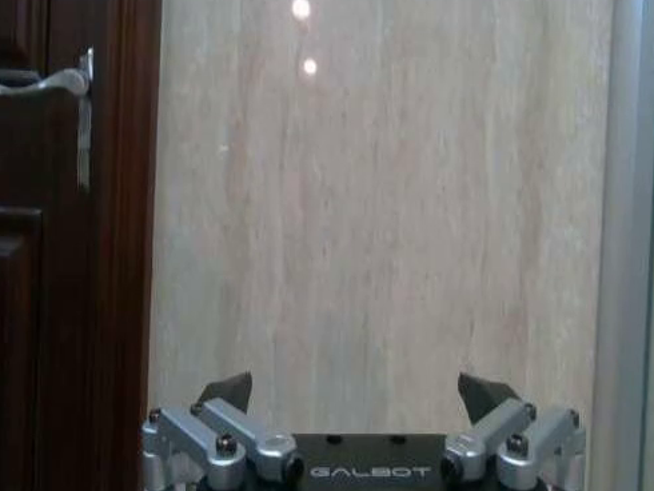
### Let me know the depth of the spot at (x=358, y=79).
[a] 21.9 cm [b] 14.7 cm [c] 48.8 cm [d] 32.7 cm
c

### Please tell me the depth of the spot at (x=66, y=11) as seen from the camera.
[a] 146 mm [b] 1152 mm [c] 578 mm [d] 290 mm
c

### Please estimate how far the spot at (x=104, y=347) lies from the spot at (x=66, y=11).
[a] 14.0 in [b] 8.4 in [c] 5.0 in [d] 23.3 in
a

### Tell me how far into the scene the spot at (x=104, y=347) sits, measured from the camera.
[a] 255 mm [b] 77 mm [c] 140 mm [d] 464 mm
d

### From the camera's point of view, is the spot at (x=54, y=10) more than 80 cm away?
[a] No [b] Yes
a

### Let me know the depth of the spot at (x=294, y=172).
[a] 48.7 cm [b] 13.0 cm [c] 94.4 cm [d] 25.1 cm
a

